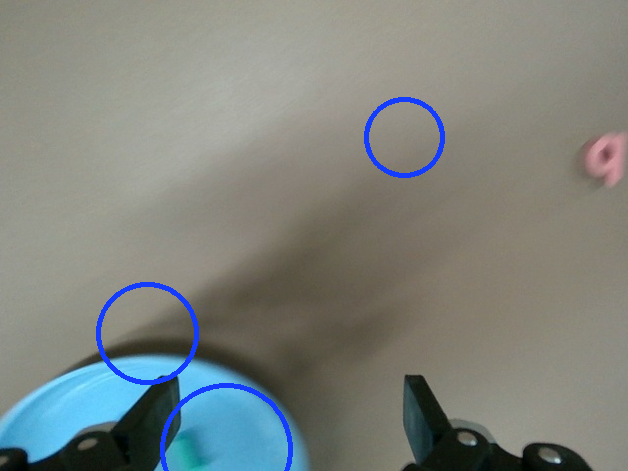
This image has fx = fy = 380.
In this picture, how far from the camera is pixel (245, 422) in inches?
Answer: Approx. 10.0 inches.
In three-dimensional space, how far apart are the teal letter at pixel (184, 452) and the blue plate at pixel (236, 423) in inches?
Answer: Approx. 1.6 inches.
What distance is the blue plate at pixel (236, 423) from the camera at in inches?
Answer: Approx. 10.1 inches.
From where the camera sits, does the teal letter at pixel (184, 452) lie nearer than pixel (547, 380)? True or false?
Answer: True.
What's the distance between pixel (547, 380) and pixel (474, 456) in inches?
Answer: Approx. 9.9 inches.
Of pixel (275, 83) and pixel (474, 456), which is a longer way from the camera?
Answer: Pixel (275, 83).
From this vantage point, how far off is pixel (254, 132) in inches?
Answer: Approx. 8.9 inches.
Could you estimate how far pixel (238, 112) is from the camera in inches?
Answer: Approx. 8.8 inches.
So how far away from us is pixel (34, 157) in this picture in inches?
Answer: Approx. 8.3 inches.
